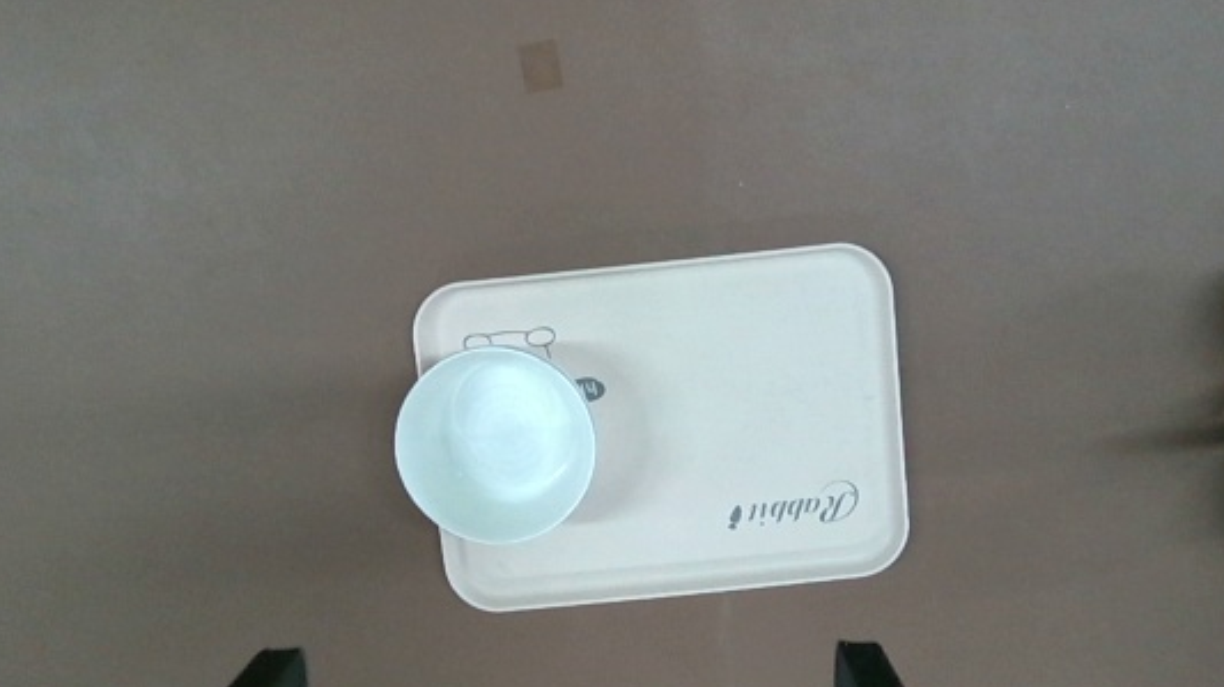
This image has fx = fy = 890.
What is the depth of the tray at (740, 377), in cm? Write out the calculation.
Real size ≈ 21.9 cm
Opposite edges: (648, 266), (682, 593)
Size in pixels = sqrt((682 - 648)^2 + (593 - 266)^2) = 329 px
Depth = focal length * real size / size in pixels = 890 * 21.9 / 329 = 59.2 cm
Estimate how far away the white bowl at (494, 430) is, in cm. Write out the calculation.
Real size ≈ 11.7 cm
Opposite edges: (396, 445), (593, 445)
Size in pixels = 593 - 396 = 197 px
Depth = focal length * real size / size in pixels = 890 * 11.7 / 197 = 52.9 cm
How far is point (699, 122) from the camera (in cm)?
55.7
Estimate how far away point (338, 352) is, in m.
0.579
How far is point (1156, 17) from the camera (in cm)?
54.6
